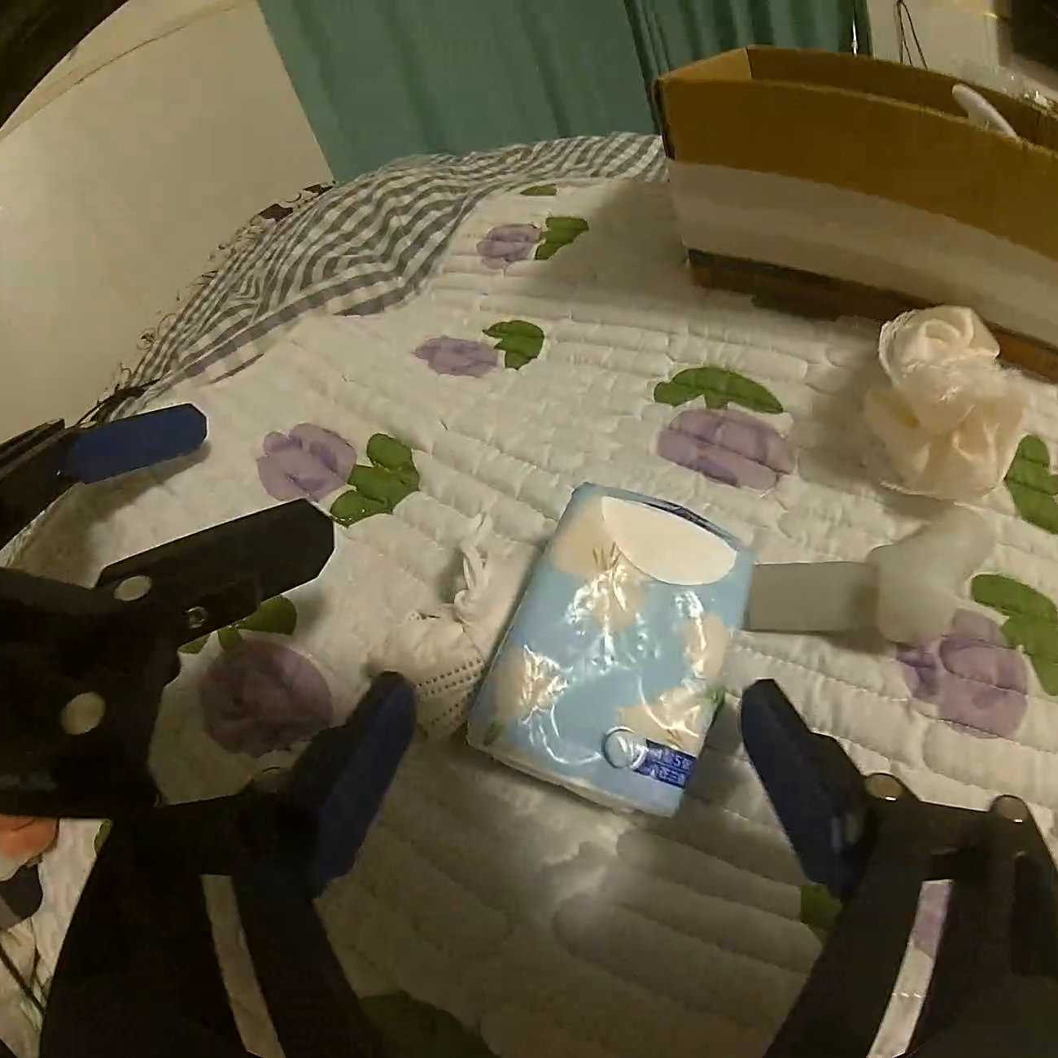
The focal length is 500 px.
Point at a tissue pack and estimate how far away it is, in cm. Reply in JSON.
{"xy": [615, 644], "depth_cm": 11.3}
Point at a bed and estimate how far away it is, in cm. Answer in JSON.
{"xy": [580, 391], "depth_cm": 20.5}
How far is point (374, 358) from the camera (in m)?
0.232
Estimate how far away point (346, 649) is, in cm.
15.0
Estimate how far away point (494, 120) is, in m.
0.926
